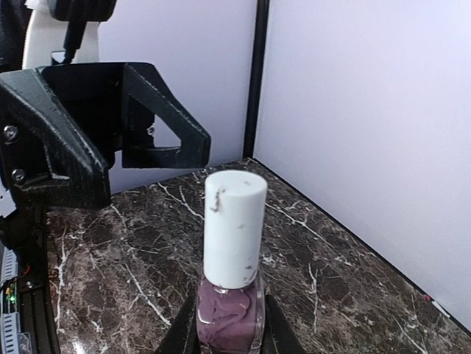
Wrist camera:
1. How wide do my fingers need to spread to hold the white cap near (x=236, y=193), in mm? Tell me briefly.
I'd put it at 15 mm.
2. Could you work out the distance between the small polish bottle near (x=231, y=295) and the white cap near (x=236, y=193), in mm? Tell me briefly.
Approximately 31 mm.
